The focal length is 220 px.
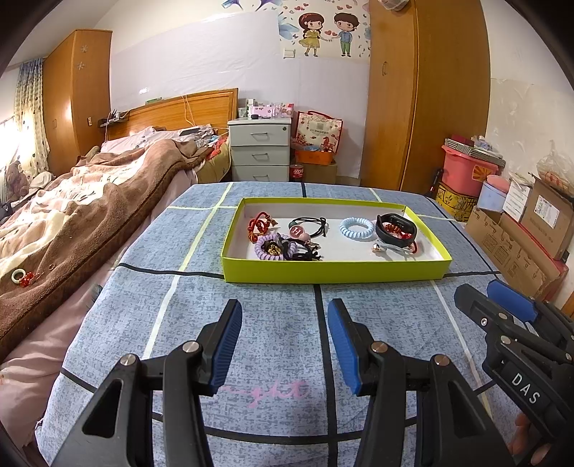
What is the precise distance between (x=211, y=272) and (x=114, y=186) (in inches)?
25.79

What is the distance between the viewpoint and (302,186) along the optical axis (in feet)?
1.480

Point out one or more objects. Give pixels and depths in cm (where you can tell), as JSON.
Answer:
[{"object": "black wristband", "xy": [395, 229], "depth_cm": 29.8}, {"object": "brown blanket", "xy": [89, 201]}, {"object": "pink charm", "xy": [305, 236], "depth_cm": 28.1}, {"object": "purple coil tie", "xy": [259, 248]}, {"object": "light blue coil tie", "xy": [357, 227]}, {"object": "lime-green shallow box", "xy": [333, 273], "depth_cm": 22.1}]

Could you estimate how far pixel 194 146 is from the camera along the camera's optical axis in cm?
118.7

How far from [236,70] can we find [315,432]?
79.39 inches

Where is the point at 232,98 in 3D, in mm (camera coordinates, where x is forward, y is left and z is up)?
(1393, 397, 1147)

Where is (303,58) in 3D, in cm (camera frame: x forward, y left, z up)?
(125.7, -15.7, 148.7)

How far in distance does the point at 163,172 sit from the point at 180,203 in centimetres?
41.4

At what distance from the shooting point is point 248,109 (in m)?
1.455

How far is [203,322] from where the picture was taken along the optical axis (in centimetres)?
18.9

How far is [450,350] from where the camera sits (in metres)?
0.155

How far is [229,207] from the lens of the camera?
0.371m

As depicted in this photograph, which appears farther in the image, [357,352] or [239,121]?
[239,121]

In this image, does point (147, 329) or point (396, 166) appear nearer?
point (147, 329)

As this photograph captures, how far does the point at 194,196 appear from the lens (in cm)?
41.0

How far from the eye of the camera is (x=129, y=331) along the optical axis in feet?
0.542

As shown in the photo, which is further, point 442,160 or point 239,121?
point 239,121

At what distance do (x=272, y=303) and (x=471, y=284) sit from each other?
10.79 inches
